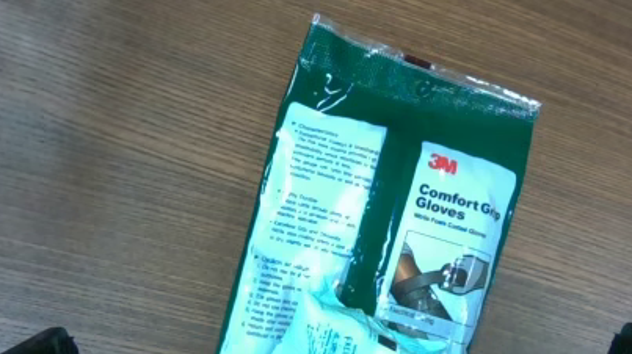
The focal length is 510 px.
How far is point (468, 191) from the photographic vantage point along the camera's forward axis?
26.0cm

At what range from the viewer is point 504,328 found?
10.81 inches

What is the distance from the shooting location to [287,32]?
270 millimetres

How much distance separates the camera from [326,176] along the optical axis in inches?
9.91

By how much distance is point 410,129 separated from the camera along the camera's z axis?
10.26 inches

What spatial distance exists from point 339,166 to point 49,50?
15.2 cm

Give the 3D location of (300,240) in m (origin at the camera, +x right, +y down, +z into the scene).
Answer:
(-0.007, 0.031, 0.248)

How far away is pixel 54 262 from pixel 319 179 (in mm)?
131

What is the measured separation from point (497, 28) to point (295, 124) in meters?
0.13

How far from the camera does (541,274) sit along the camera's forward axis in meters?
0.28

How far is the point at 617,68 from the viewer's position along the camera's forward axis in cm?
29.6

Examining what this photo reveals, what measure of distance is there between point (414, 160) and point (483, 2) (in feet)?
0.35

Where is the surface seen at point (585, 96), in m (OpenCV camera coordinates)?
(0.160, -0.048, 0.291)

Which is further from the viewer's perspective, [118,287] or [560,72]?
[560,72]

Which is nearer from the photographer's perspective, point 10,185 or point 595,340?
point 10,185

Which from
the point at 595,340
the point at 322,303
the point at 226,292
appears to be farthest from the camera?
the point at 595,340

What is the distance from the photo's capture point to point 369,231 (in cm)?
25.3

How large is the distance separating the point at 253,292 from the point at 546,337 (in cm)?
16.7

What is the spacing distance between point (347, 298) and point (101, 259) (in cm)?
12.0

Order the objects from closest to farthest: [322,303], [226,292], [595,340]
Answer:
[322,303]
[226,292]
[595,340]

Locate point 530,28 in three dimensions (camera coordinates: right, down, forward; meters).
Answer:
(0.126, -0.087, 0.290)

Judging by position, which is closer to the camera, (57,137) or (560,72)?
(57,137)

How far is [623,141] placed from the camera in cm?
29.3
